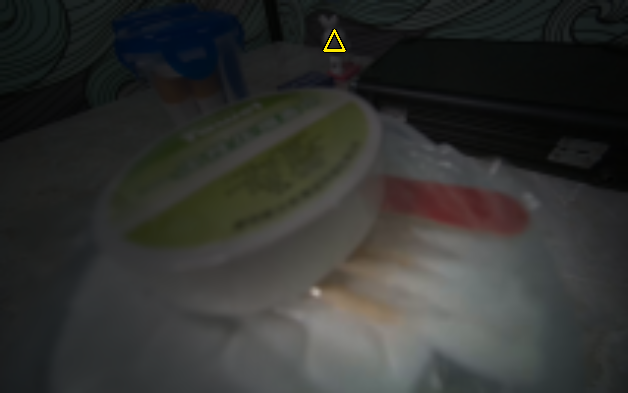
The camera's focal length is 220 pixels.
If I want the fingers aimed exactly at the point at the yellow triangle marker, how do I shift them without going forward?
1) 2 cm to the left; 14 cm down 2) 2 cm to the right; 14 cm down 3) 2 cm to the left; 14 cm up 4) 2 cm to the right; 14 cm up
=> 4)
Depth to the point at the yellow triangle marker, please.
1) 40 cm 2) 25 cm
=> 1)
